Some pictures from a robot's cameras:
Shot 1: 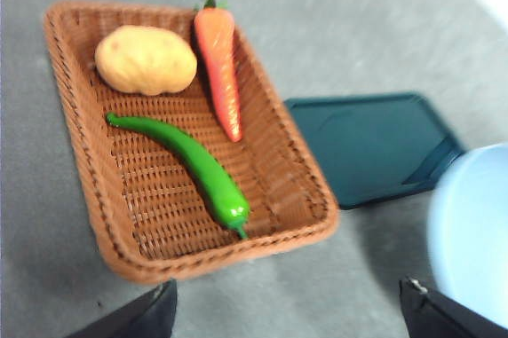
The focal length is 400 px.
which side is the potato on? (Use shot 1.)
Left
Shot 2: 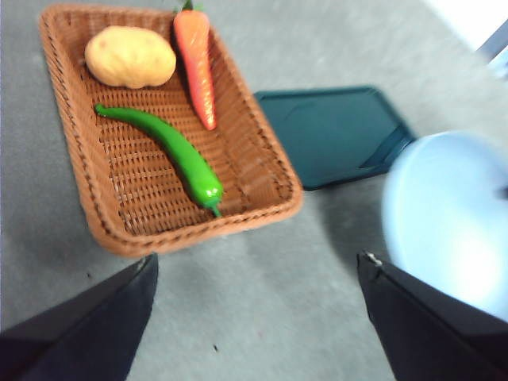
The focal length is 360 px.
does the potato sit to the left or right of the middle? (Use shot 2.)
Left
